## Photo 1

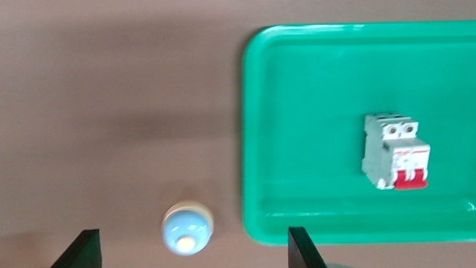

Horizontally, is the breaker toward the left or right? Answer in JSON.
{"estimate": "right"}

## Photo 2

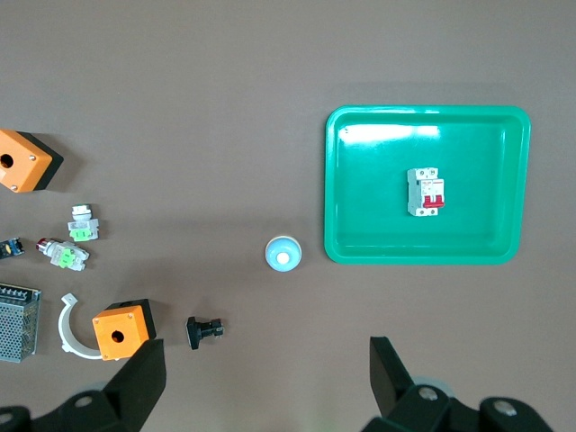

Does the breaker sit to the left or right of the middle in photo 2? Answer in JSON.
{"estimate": "right"}

